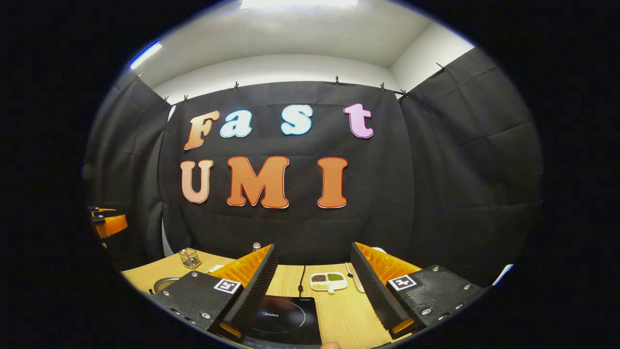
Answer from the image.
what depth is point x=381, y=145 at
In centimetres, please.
Looks like 84.9 centimetres.

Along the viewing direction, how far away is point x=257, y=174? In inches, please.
31.1 inches, roughly.

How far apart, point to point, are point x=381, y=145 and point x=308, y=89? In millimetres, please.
Close to 633 millimetres.

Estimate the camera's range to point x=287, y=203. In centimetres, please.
77.4 centimetres.

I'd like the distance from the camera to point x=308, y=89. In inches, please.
Roughly 34.9 inches from the viewpoint.

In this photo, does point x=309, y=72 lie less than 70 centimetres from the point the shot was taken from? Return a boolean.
false

